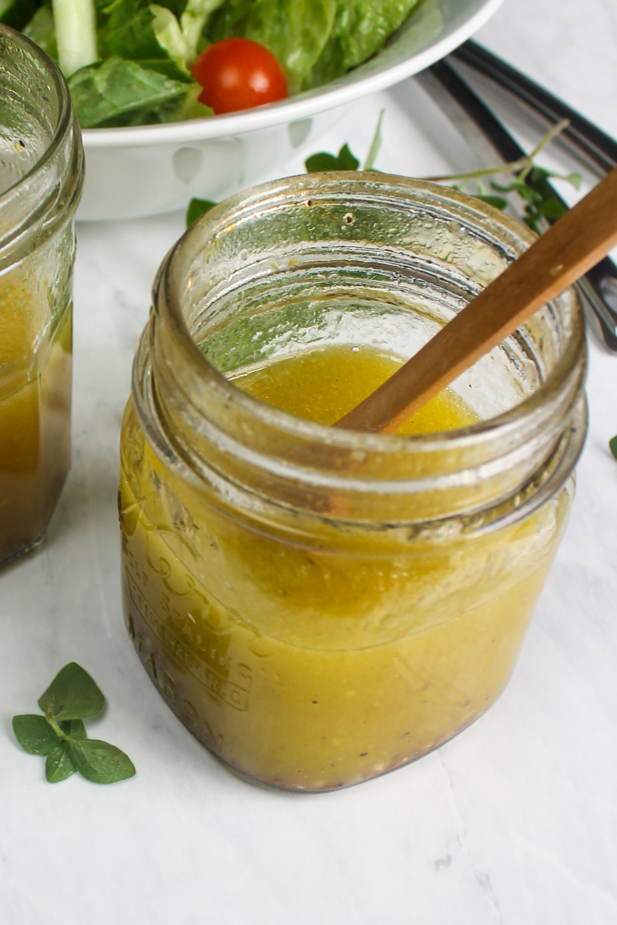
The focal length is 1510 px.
Q1. How far is it from the cherry tomato located at <239, 76> over to the jar rim located at <336, 454>?
A1. 19.2 centimeters.

Q2. what is distance of the fresh oregano sprig located at <501, 193> to the camera
A2. 44.4 centimeters.

Q3. Need depth of the jar rim located at <336, 454> from the camera.
A3. 25.8 centimeters.

Q4. What distance is pixel <45, 296> from the camera at?
A4. 32.0 centimeters.

